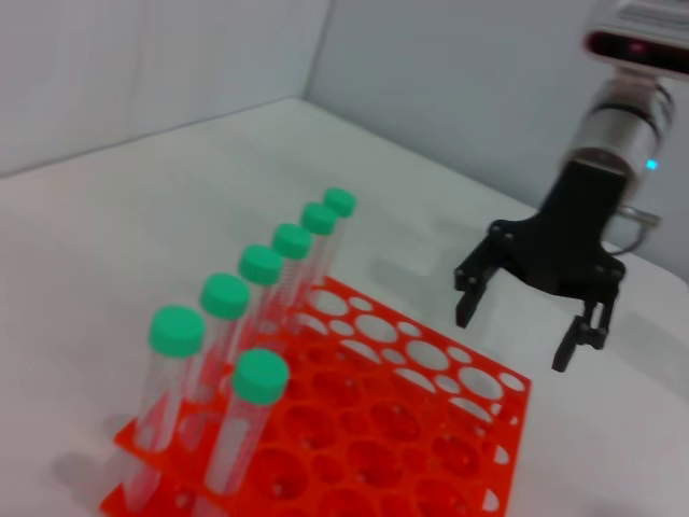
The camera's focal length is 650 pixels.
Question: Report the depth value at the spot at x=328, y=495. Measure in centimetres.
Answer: Around 30 cm

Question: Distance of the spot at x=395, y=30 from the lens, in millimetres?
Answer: Around 876 mm

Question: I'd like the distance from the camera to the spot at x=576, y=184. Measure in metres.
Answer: Around 0.44 m

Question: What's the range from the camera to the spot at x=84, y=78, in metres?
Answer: Around 0.54 m

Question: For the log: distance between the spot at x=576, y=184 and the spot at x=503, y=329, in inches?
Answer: Around 7 in

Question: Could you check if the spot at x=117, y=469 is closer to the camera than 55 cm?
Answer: Yes

